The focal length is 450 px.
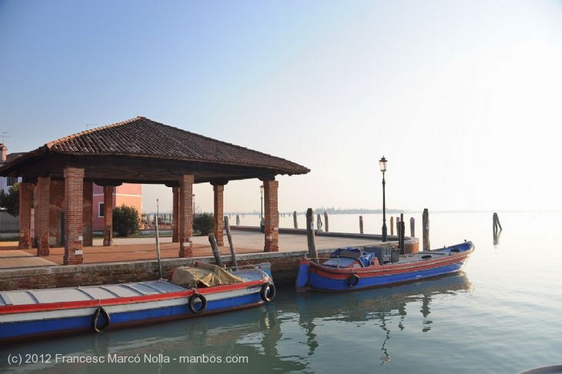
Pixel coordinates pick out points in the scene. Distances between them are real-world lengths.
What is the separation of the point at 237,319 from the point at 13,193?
28.3m

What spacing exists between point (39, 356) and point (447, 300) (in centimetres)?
1349

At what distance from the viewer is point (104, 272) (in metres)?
15.4

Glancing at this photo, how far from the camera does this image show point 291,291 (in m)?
18.7

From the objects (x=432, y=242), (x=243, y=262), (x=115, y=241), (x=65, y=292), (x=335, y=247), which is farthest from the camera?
(x=432, y=242)

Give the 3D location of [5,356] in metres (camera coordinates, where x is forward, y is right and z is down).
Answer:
(10.77, -6.52, 4.01)

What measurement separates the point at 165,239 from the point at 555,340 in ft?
78.1

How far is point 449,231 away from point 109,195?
6088cm

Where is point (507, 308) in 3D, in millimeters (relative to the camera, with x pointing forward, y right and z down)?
(15648, 7788, 4182)

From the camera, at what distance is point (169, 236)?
114ft

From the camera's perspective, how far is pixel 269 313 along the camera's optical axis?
15094mm

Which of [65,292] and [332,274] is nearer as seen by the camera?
[65,292]

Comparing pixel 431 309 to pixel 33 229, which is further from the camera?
pixel 33 229

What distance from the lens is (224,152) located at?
20688 millimetres

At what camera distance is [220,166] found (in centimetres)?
1964

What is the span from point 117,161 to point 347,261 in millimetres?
9982

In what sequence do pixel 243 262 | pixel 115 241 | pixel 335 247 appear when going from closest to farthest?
pixel 243 262, pixel 335 247, pixel 115 241

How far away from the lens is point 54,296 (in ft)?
41.0

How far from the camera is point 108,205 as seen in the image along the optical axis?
27.0m

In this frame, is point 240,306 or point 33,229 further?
point 33,229

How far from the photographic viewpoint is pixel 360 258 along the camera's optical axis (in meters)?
19.0

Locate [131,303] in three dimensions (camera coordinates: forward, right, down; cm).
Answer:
(1291, -423, 331)

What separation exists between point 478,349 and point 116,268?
11496mm
